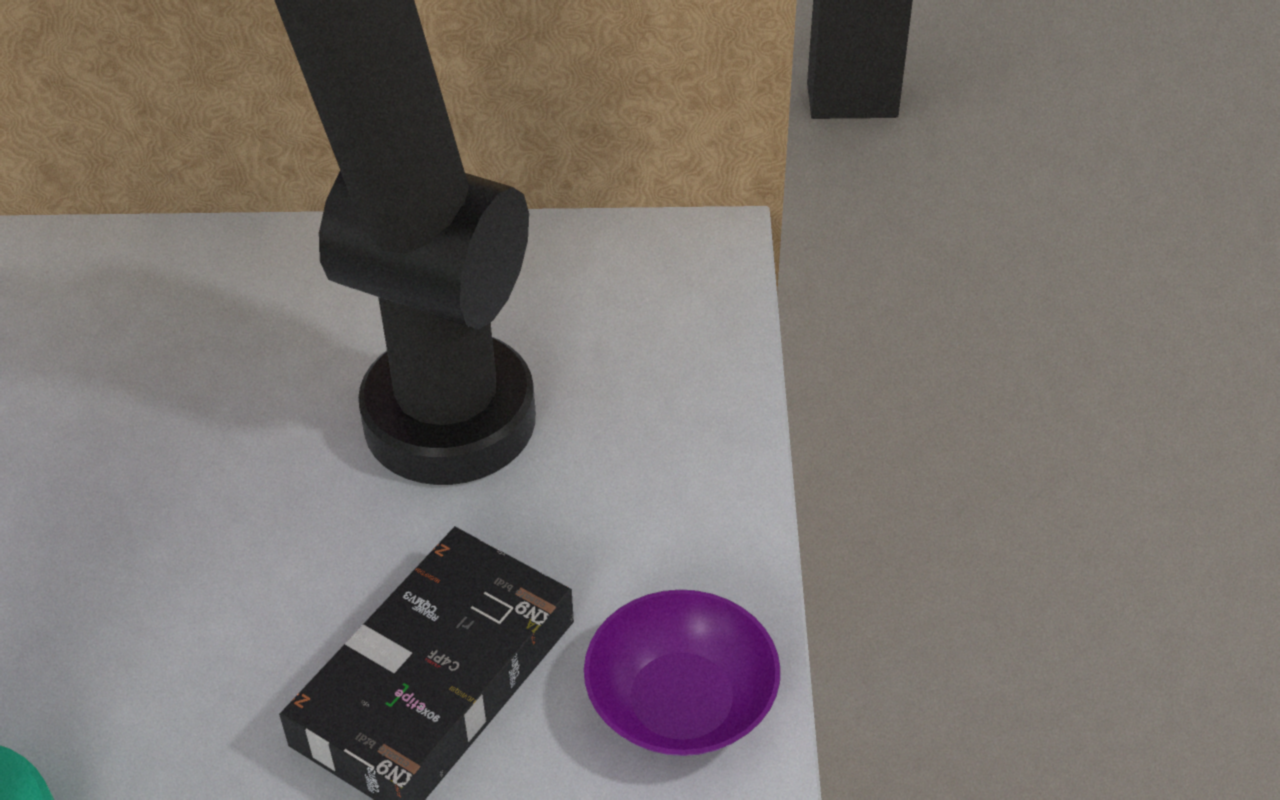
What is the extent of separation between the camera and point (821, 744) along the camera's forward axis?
1749 mm

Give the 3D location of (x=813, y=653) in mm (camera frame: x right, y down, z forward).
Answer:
(180, 263, 1824)

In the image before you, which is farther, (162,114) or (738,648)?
(162,114)

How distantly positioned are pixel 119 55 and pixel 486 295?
360mm

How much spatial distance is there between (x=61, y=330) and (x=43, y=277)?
59 millimetres

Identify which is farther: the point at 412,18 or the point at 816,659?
the point at 816,659

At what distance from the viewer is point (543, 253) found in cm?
126.8

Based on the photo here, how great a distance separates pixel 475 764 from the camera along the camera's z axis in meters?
0.981

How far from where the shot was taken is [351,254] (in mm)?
1010

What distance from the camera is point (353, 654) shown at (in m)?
0.990

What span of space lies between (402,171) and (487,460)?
0.784ft

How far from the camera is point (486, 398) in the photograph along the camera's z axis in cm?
111.3

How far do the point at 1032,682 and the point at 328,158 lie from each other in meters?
0.943

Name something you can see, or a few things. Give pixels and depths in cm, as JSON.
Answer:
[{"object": "bowl", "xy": [682, 672], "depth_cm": 101.7}]

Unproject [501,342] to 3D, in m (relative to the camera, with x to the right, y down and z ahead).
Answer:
(-0.091, -0.038, 1.158)

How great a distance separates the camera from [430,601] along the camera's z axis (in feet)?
3.330

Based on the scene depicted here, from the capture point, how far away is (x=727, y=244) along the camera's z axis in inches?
50.10

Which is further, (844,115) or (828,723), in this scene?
(844,115)
